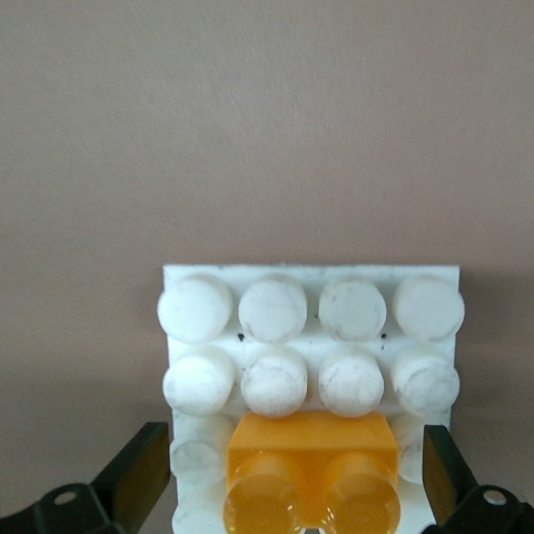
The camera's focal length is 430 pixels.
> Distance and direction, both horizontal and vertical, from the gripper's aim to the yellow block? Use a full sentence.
Aligning the claw with the yellow block in the gripper frame takes 6 mm to the right and 10 mm down.
